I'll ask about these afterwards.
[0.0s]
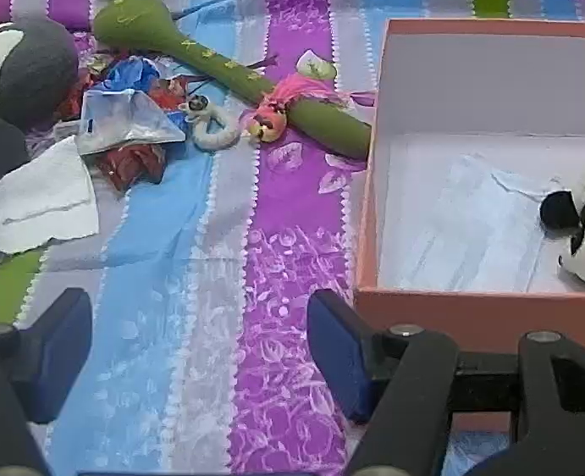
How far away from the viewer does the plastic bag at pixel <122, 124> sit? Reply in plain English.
Maybe 0.553 metres.
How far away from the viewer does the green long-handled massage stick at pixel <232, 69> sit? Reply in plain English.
About 0.638 metres from the camera.
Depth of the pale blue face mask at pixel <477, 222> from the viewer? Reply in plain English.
Close to 0.477 metres.
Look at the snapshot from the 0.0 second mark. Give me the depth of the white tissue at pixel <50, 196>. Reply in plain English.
0.547 metres or so.
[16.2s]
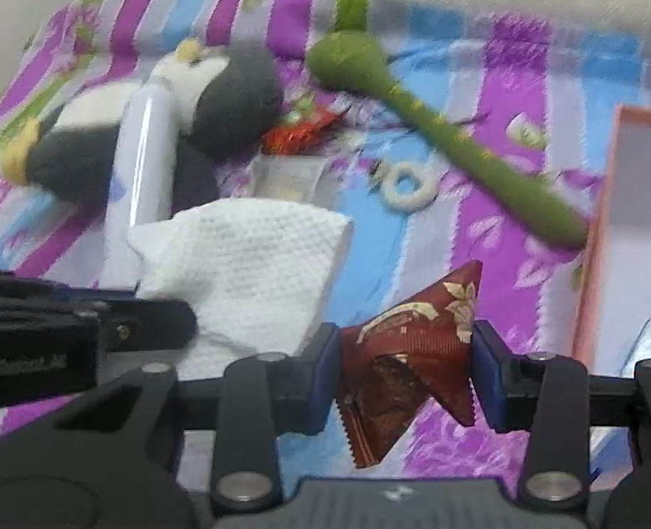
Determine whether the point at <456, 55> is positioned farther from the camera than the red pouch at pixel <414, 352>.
yep
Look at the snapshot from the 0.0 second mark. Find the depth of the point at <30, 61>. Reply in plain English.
It's about 0.593 metres away.
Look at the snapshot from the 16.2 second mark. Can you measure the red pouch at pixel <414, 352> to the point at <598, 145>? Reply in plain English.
0.443 metres or so.
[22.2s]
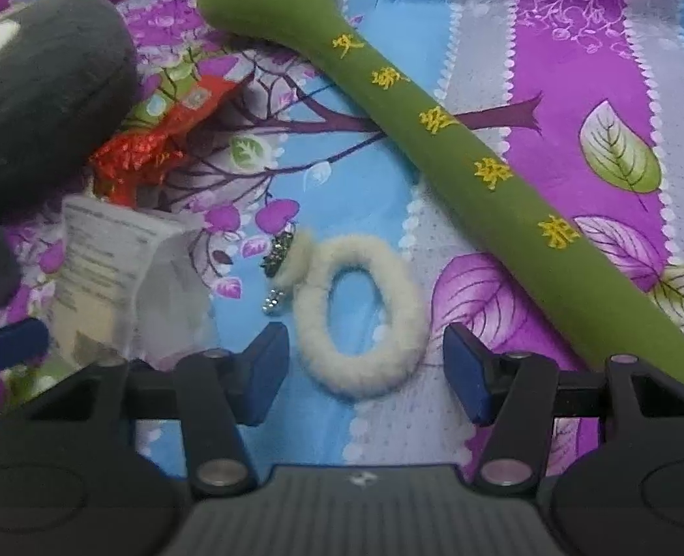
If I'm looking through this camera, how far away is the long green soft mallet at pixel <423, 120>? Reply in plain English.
About 0.203 metres.
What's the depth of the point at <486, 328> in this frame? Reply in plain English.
Roughly 0.175 metres from the viewpoint.
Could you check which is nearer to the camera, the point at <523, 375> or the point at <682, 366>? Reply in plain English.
I'd say the point at <523, 375>.
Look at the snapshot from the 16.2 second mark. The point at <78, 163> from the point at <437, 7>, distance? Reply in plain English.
0.483 metres or so.
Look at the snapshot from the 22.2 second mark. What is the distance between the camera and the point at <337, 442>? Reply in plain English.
The point at <337, 442> sits about 0.164 metres away.
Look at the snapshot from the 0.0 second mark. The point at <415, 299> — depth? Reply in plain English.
Approximately 0.287 metres.
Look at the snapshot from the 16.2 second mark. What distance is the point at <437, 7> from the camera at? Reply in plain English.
0.625 metres.
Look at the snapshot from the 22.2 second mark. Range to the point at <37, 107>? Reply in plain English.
Close to 0.202 metres.
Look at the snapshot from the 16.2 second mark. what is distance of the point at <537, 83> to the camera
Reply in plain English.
It's about 0.552 metres away.
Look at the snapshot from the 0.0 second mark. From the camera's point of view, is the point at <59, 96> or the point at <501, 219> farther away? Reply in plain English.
That's the point at <59, 96>.
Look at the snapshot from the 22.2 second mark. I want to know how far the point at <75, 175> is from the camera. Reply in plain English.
Its depth is about 0.254 metres.
